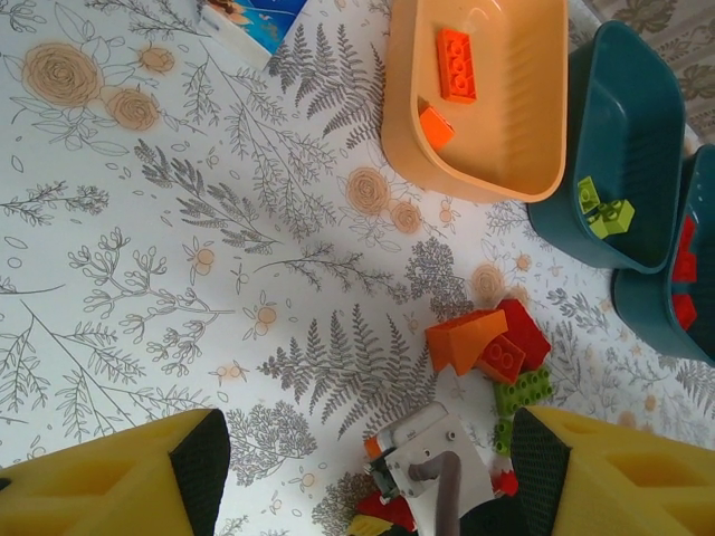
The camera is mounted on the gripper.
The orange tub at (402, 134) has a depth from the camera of 322 mm.
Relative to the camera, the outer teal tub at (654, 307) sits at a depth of 443 mm.
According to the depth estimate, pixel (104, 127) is 269 mm from the camera.
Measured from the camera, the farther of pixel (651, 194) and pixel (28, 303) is pixel (651, 194).
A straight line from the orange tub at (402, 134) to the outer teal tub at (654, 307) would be 327 mm long.
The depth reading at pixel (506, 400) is 394 mm.
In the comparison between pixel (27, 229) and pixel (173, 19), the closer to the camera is pixel (27, 229).
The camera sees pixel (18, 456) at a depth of 235 mm.
